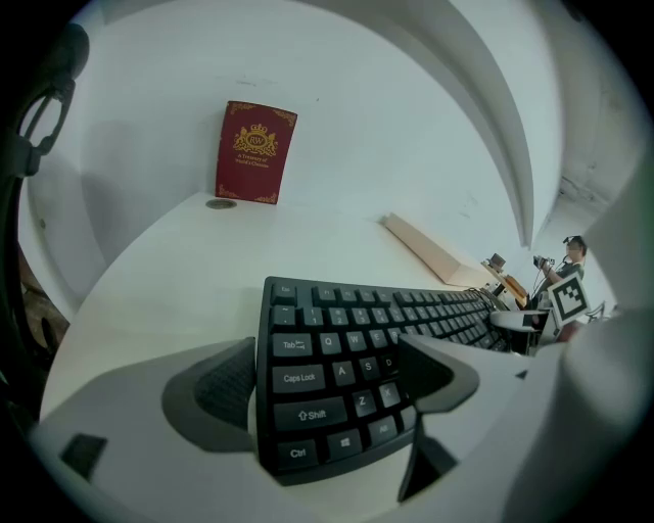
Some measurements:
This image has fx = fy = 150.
What's the range from the camera to the surface at (216, 307), in centimeters? Leave out the unit.

11.9

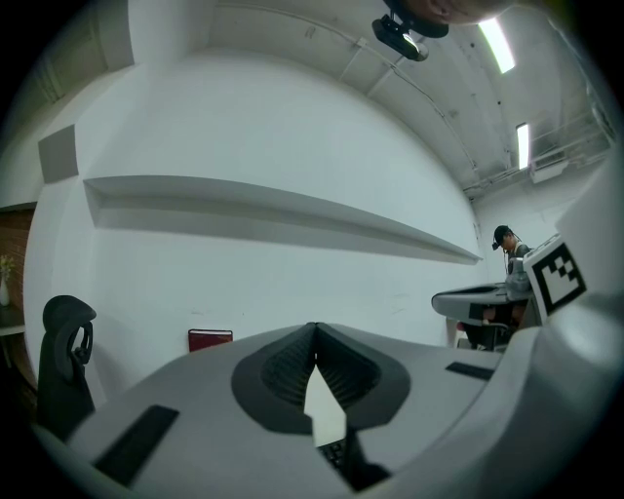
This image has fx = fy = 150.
What's the range from the camera to the surface at (226, 329), in centimeters? Leave out the unit.

45.2

